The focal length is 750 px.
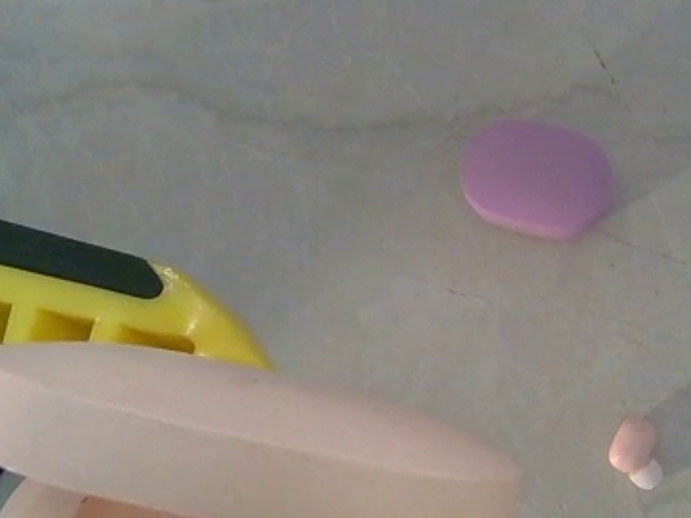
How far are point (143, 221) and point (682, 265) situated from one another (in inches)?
9.34

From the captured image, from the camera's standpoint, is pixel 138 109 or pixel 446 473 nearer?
pixel 446 473

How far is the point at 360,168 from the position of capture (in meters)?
0.333

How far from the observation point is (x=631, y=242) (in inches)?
11.50

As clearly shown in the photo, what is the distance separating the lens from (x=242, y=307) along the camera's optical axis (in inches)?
13.19

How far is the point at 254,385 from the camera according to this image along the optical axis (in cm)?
8.3

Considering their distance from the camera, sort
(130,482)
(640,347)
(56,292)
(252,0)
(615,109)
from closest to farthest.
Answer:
1. (130,482)
2. (56,292)
3. (640,347)
4. (615,109)
5. (252,0)

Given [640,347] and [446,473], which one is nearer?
[446,473]

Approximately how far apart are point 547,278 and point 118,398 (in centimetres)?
25.1

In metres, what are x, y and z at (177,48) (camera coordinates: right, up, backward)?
(-0.077, 0.098, -0.374)

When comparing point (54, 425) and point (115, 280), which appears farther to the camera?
point (115, 280)

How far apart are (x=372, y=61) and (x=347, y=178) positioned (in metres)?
0.054

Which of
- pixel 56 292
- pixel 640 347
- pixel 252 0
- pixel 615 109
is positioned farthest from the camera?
pixel 252 0

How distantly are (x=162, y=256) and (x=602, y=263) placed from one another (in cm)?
19.4

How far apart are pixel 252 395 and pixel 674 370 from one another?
24.3 cm

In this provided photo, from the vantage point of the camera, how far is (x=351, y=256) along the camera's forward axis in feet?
1.069

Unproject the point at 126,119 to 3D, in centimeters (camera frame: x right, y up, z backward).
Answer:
(-10.1, 6.5, -37.4)

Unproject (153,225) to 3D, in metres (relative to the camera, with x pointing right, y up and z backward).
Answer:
(-0.086, 0.014, -0.357)

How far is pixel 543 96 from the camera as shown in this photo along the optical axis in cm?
31.7

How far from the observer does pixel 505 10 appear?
331 mm

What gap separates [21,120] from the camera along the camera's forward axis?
390 mm

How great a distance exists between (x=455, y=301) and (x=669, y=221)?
9.2cm

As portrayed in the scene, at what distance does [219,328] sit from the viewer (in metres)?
0.111
